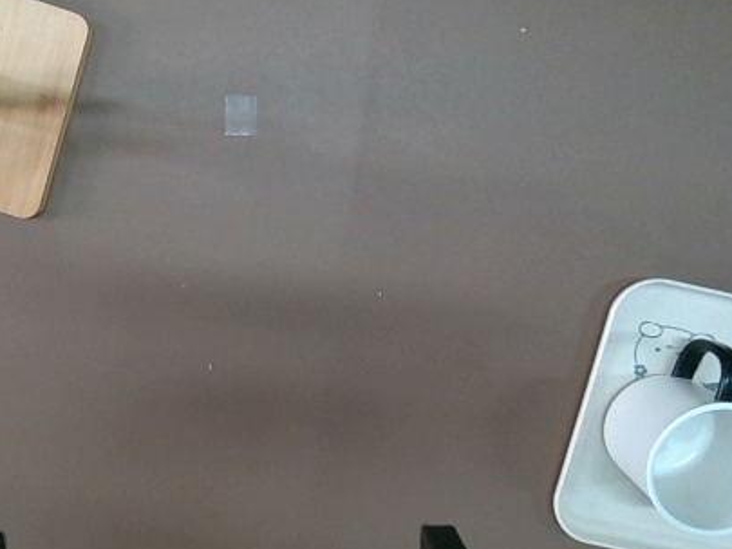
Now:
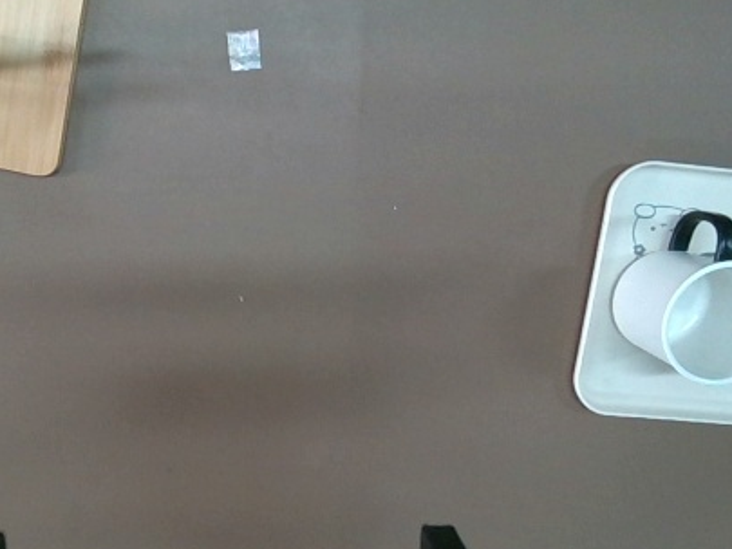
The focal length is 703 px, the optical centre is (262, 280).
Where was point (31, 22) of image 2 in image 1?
[30, 65]
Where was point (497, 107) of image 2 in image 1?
[500, 202]
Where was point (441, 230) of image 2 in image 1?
[427, 323]
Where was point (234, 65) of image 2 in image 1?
[228, 130]
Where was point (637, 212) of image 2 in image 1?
[641, 329]
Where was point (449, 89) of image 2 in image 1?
[450, 178]
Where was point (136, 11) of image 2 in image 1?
[136, 65]
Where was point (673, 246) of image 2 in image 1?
[677, 372]
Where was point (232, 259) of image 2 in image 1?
[204, 325]
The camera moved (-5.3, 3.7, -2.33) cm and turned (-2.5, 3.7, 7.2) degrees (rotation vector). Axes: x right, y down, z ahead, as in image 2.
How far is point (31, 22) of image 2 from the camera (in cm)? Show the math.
Match in image 1: (30, 65)
Lens distortion: small
Corrected for the turn = (30, 65) rotated by (2.5, -3.7, -7.2) degrees = (-53, 60)
Shift in x = -53 - 31 = -84 px
Pixels from centre = -53 - 262 = -315 px
Depth = (focal length × move right - pixels from centre × move ahead) / shift = (703 × (-5.3) - (-315) × (-2.33)) / (-84) = (-3725.9 - 733.95) / (-84) = -4459.85 / (-84) = 53.1 cm
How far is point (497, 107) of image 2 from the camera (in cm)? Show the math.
Match in image 1: (500, 202)
Lens distortion: small
Corrected for the turn = (500, 202) rotated by (2.5, -3.7, -7.2) degrees = (439, 147)
Shift in x = 439 - 497 = -58 px
Pixels from centre = 439 - 262 = 177 px
Depth = (focal length × move right - pixels from centre × move ahead) / shift = (703 × (-5.3) - 177 × (-2.33)) / (-58) = (-3725.9 - (-412.41)) / (-58) = -3313.49 / (-58) = 57.1 cm
